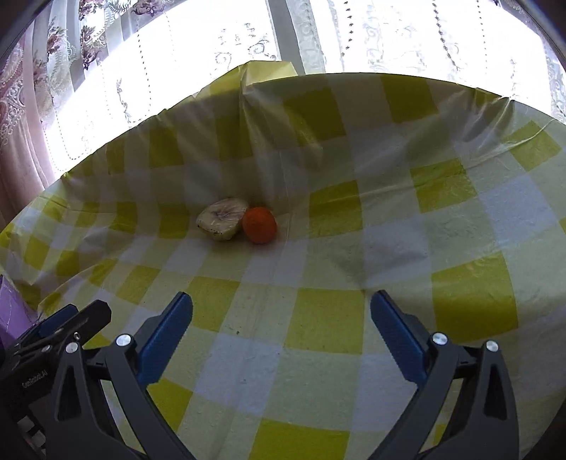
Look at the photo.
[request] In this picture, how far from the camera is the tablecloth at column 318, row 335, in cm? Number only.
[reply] 14.6
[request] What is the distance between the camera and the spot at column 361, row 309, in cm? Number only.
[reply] 15.4
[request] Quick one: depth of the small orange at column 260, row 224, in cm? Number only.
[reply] 22.2
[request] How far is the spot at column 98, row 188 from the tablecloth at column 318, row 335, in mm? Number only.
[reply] 433
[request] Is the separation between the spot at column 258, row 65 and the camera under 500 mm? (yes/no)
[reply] Yes.
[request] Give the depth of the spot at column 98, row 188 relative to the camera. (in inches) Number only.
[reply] 11.7
